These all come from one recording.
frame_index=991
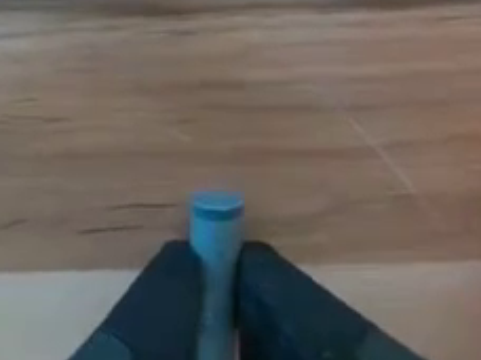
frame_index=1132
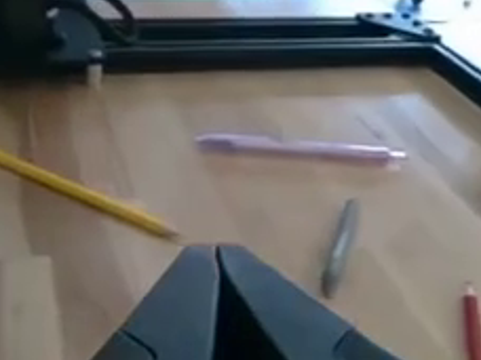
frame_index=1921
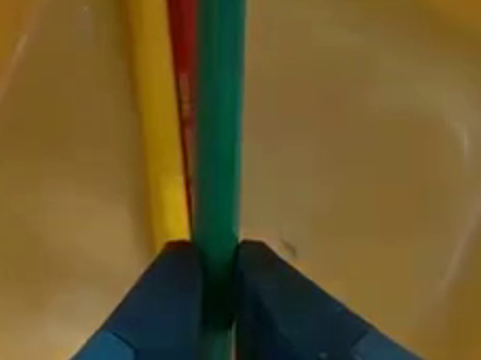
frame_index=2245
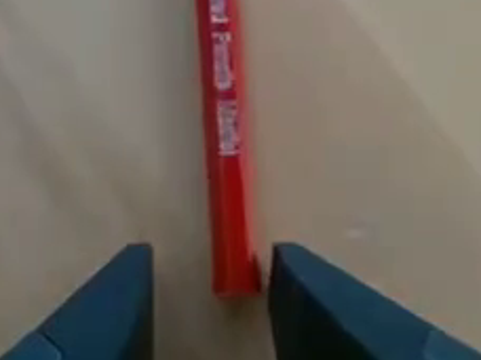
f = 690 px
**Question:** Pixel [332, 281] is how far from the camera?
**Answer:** About 4 inches.

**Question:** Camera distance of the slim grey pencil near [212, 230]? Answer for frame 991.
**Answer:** Around 4 inches.

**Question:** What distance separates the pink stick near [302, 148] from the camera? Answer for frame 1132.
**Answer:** Roughly 19 inches from the viewpoint.

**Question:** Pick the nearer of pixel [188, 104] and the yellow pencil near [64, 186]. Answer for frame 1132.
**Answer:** The yellow pencil near [64, 186] is nearer.

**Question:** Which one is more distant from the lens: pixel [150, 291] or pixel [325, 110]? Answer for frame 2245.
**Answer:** Looks like pixel [325, 110].

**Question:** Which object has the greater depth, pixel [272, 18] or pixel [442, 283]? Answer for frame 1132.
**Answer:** Pixel [272, 18].

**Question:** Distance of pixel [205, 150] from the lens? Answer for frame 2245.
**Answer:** Around 5 inches.

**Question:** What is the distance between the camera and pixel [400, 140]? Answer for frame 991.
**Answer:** 4 inches or so.

